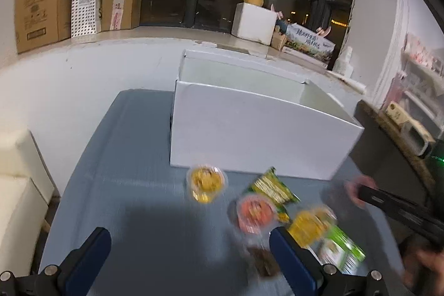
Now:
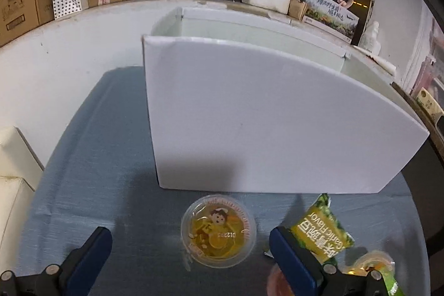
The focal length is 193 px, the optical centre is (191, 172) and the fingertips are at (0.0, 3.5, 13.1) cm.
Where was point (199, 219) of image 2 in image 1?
[196, 173]
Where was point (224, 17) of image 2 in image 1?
[216, 58]
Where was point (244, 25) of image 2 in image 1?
[230, 64]
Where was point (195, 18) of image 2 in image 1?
[195, 58]
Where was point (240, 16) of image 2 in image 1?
[228, 58]
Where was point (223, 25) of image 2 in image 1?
[215, 64]
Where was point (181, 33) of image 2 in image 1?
[185, 71]
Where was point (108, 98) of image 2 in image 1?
[127, 112]
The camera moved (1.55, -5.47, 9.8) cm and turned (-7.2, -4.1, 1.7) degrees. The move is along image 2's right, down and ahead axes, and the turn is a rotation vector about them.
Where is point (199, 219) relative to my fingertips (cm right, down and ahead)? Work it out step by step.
Same point in image 1: (196, 173)
Lens distortion: small
Without the rotation = (196, 173) rotated by (7.2, 4.1, -1.7) degrees = (210, 148)
Shift in y = 148 - 219 = -71 px
Pixels from centre = 148 - 172 = -24 px
Depth = (focal length · move down - pixels from centre · move ahead) / shift = (193 · (-5.47) - (-24) · 9.8) / (-71) = (-1055.71 - (-235.2)) / (-71) = -820.51 / (-71) = 11.6 cm
Right of the camera = (x - centre x) · depth / focal length = (199 - 191) · 11.6 / 193 = 0.5 cm
Down from the camera = (y - centre y) · depth / focal length = (219 - 172) · 11.6 / 193 = 2.8 cm
Offset = (right, down, depth) - fingertips = (0.5, 2.8, 11.6) - (0.0, 3.5, 13.1) = (0.5, -0.7, -1.5) cm
Between the fingers? yes
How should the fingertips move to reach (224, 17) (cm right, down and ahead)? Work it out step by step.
Same point in image 1: (216, 58)
Lens distortion: too large to triangulate
Depth by eye ≈ 19.4 cm
Right of the camera ≈ 4.4 cm
Down from the camera ≈ -20.8 cm
Offset = (right, down, depth) - fingertips = (4.4, -20.8, 19.4) - (0.0, 3.5, 13.1) = (4.4, -24.3, 6.3) cm
Between the fingers? no
